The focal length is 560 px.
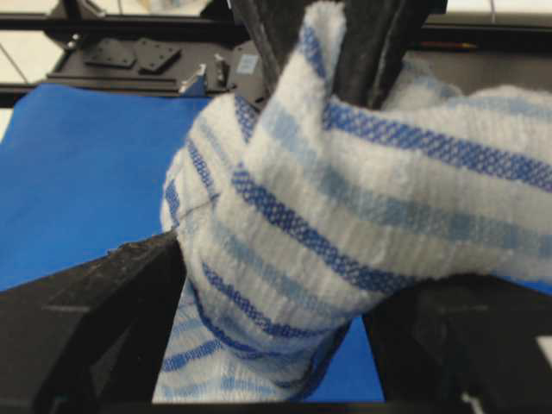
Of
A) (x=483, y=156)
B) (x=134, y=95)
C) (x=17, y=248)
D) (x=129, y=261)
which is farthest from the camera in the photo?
(x=134, y=95)

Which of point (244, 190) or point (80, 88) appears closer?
point (244, 190)

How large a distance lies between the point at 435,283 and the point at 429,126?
3.2 centimetres

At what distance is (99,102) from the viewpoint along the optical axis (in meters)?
0.585

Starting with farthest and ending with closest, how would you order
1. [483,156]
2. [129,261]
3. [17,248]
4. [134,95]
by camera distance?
1. [134,95]
2. [17,248]
3. [129,261]
4. [483,156]

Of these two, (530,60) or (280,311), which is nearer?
(280,311)

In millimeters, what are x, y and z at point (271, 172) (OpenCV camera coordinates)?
(0, -7, 83)

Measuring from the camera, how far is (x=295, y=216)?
0.084 m

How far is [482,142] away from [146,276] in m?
0.068

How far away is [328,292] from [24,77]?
66.7cm

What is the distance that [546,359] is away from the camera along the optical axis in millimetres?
72

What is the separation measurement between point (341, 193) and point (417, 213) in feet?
0.036

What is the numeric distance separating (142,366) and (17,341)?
0.055 metres

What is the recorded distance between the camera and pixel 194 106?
1.895 ft

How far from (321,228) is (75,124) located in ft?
1.739

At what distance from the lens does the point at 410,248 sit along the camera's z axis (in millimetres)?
81

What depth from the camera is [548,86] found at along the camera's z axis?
61.9 cm

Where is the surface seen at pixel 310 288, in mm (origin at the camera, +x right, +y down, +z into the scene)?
(6, 11, 88)

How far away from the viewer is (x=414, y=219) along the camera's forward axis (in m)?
0.079

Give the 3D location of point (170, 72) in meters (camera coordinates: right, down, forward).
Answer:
(-0.119, -0.166, 0.652)

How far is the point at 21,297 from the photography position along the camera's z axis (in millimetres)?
89

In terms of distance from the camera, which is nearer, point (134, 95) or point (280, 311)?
point (280, 311)

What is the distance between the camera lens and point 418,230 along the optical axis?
8.0 centimetres
